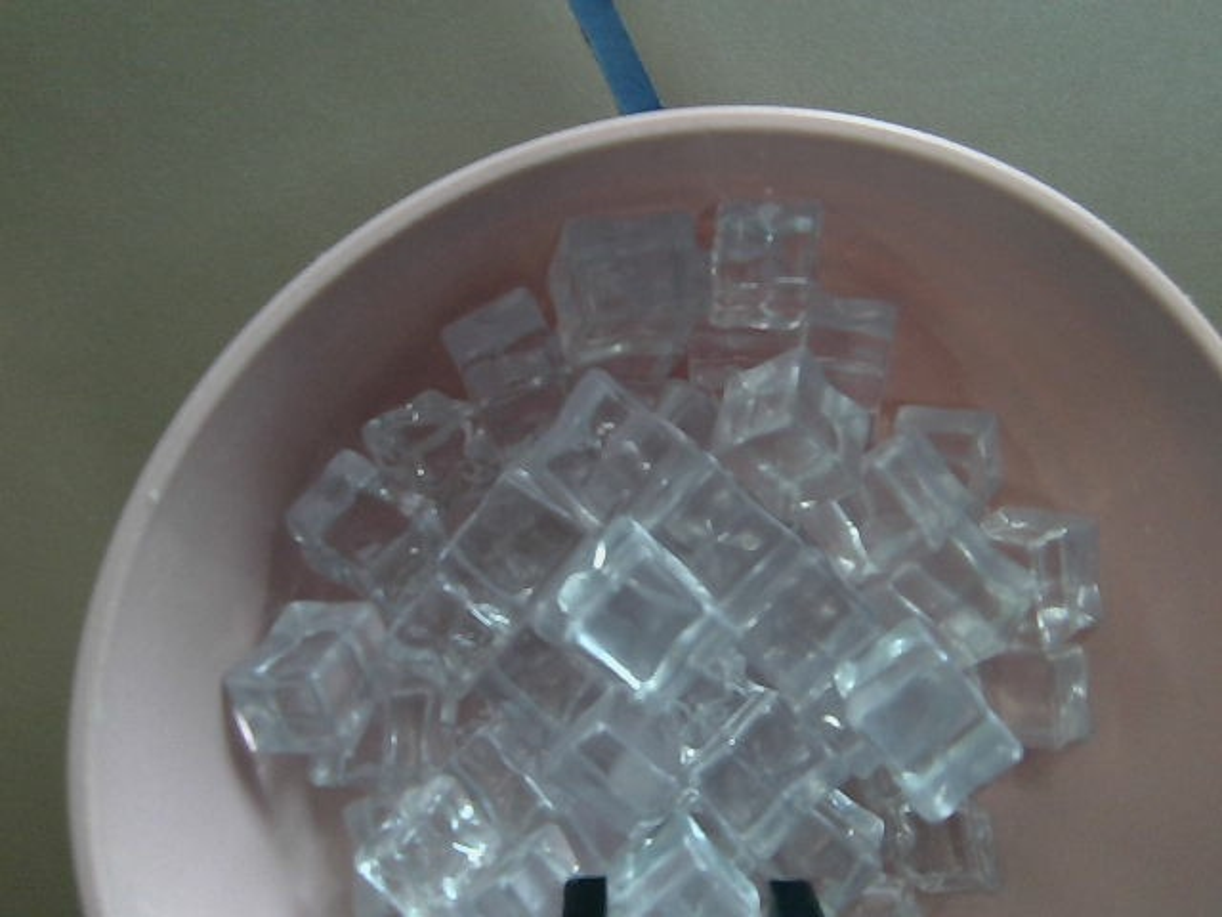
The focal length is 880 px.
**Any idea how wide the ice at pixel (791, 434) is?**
It's about 3.2 centimetres across.

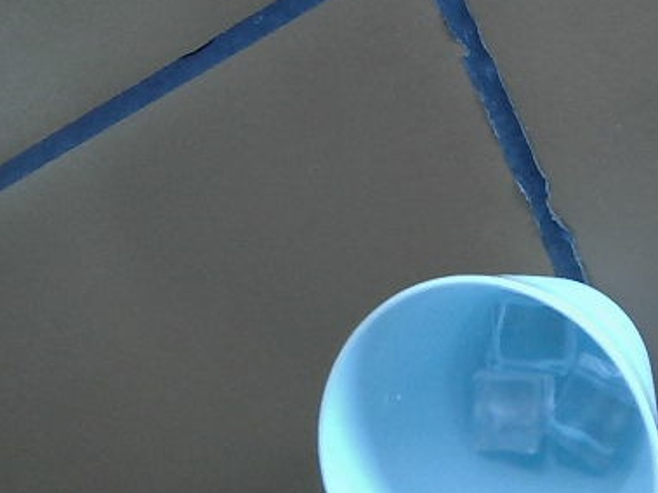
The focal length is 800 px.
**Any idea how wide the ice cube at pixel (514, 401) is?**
It's about 2.2 centimetres across.

